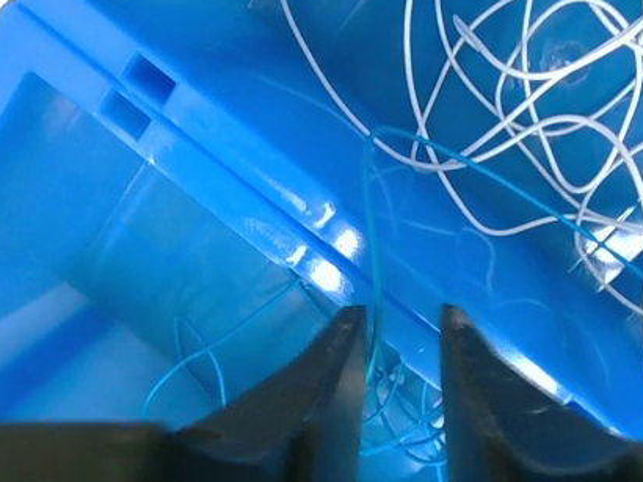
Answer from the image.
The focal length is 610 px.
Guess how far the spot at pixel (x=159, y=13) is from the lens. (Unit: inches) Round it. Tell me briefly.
Close to 7 inches.

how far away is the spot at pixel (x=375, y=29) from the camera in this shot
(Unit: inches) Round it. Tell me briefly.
Estimated at 9 inches.

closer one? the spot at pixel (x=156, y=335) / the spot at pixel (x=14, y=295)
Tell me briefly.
The spot at pixel (x=14, y=295) is closest.

